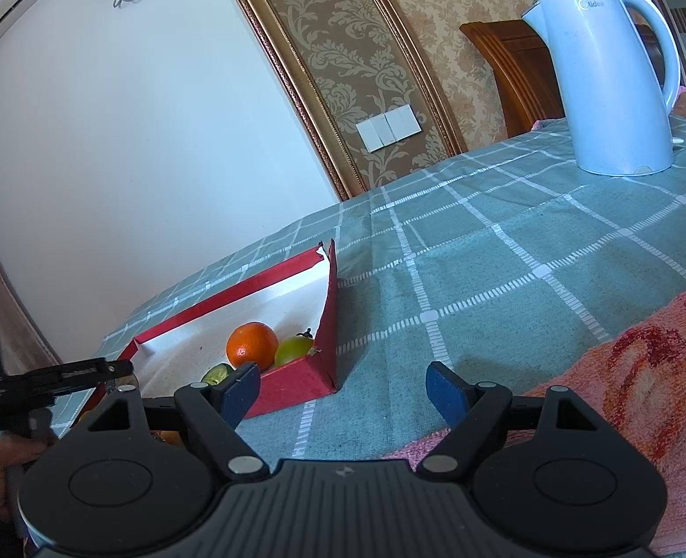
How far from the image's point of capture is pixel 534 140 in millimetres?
506

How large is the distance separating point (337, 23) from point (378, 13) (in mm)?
128

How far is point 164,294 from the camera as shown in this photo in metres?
0.729

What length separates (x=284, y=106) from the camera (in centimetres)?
84.0

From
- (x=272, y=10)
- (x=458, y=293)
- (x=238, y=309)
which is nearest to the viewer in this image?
(x=458, y=293)

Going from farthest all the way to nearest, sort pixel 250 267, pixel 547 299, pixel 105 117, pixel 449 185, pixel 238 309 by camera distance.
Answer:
pixel 105 117, pixel 250 267, pixel 449 185, pixel 238 309, pixel 547 299

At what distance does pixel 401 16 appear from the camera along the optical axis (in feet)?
2.472

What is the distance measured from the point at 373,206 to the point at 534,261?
34.3 centimetres

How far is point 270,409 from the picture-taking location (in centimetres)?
20.1

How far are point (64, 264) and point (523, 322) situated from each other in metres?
1.220

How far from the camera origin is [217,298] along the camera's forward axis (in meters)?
0.375

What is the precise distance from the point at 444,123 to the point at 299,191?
0.471m

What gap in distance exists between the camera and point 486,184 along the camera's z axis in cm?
40.1

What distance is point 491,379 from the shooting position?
151 millimetres

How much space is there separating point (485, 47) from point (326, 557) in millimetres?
1148

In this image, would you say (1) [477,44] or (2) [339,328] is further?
(1) [477,44]

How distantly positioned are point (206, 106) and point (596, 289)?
96.7 cm

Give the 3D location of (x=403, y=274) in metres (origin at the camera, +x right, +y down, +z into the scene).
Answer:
(0.053, -0.004, 0.292)

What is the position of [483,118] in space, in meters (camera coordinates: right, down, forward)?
(0.455, -0.527, 0.924)

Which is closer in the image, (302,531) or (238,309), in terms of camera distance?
(302,531)

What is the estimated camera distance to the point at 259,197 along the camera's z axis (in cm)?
90.7

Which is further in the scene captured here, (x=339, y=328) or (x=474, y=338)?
(x=339, y=328)

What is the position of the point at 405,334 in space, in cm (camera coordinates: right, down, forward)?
(4.2, 3.7, 21.6)
